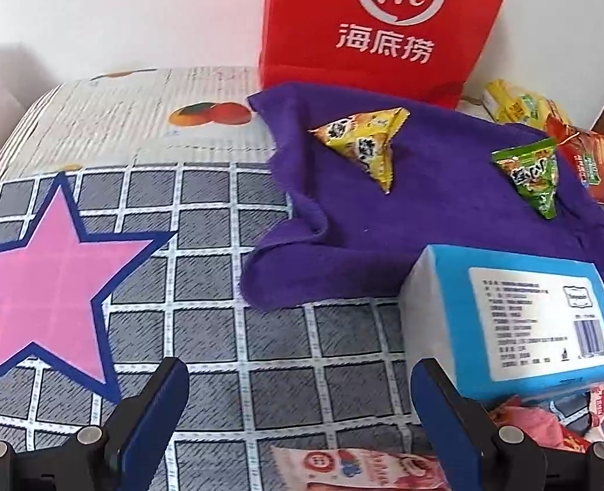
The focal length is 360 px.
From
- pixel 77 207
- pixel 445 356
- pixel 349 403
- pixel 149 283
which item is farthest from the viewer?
pixel 77 207

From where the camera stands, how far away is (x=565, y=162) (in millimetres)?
332

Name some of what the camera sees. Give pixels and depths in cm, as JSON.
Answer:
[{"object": "flat pink snack packet", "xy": [364, 475], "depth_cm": 12.7}, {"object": "purple towel", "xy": [422, 227], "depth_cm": 26.8}, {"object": "blue tissue pack", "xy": [526, 319], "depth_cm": 16.3}, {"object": "pink star", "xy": [52, 279], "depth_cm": 19.8}, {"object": "checked cloth", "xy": [202, 331], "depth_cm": 19.5}, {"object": "yellow triangular snack", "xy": [364, 146], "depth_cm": 27.0}]

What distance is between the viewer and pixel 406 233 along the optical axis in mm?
261

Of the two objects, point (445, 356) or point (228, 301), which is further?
point (228, 301)

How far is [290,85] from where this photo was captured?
30.9 centimetres

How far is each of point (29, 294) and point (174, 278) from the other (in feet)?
0.353

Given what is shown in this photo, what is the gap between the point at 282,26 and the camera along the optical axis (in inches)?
11.04

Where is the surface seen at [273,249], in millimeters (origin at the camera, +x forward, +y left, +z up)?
(195, 16, -2)

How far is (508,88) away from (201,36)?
41.6 cm

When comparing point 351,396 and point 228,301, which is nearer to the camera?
point 351,396

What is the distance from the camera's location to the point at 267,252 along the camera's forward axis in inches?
7.72

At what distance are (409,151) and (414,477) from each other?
28.5 centimetres

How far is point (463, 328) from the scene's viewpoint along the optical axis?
6.14 inches

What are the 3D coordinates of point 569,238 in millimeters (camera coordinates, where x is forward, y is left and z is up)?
(300, -285, 13)

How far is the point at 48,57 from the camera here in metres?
0.329

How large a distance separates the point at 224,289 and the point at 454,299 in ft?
0.436

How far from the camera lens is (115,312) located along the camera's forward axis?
7.61 inches
